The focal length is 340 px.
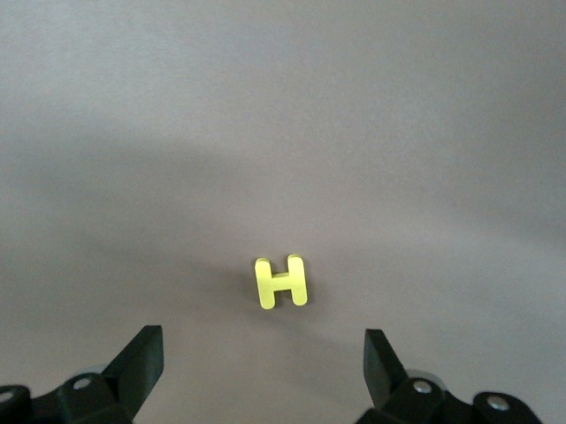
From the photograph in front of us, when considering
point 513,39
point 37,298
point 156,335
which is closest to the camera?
point 156,335

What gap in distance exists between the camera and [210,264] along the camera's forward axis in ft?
0.705

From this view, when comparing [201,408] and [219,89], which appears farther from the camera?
[201,408]

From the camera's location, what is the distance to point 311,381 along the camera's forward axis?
230 mm

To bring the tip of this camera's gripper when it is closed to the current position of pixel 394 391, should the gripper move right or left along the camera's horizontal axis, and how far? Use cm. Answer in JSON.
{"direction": "right", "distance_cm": 4.5}

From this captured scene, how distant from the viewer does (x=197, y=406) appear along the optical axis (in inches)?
9.24

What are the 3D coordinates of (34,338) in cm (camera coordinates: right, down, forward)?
(-16.7, 8.2, 22.6)

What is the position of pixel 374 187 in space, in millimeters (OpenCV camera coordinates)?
(53, -17, 205)

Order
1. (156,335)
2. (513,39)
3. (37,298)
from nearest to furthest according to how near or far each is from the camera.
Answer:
1. (156,335)
2. (513,39)
3. (37,298)

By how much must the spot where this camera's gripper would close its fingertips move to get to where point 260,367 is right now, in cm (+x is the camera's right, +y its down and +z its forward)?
(-0.7, 3.9, 6.4)

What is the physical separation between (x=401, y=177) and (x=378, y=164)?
1.6 cm

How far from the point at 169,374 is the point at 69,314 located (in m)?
0.076

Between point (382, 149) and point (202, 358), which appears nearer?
point (382, 149)

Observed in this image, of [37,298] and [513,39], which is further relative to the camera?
[37,298]

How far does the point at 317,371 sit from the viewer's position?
229 mm

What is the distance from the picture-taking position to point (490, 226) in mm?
209

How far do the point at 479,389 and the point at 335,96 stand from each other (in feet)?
0.705

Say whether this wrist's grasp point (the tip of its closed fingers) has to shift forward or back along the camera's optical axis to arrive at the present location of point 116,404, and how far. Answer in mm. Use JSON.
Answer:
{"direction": "back", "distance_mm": 74}

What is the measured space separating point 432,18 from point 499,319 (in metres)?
0.188

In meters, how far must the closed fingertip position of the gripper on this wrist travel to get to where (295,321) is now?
0.060

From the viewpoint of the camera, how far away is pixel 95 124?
199 mm

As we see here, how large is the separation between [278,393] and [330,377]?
37 millimetres

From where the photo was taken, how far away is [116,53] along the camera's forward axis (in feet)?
0.630

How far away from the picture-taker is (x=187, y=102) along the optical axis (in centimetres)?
19.7

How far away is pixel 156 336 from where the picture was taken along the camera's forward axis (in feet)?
0.473

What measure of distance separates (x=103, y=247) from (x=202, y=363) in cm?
10.0

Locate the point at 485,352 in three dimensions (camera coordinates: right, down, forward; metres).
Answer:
(0.132, 0.090, 0.224)
